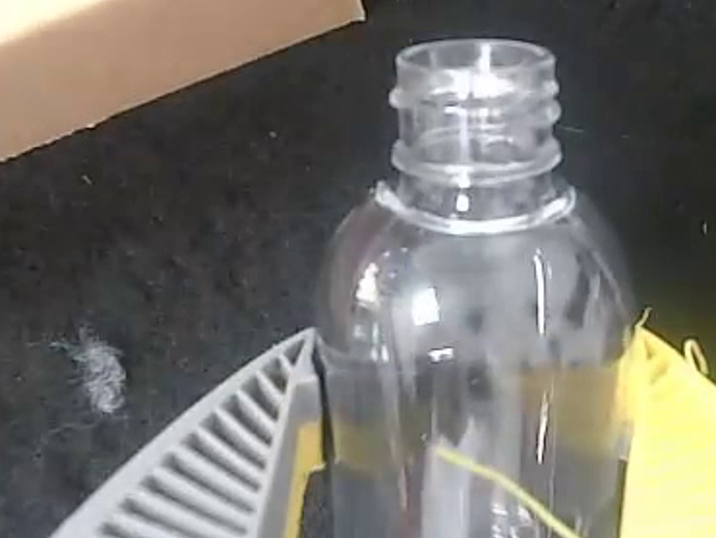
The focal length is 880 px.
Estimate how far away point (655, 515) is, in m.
0.09
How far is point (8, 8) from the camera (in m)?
0.11
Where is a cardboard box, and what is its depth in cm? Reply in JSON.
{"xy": [6, 49], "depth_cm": 11.3}
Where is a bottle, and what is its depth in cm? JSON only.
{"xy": [480, 314], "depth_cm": 10.5}
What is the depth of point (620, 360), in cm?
11.2
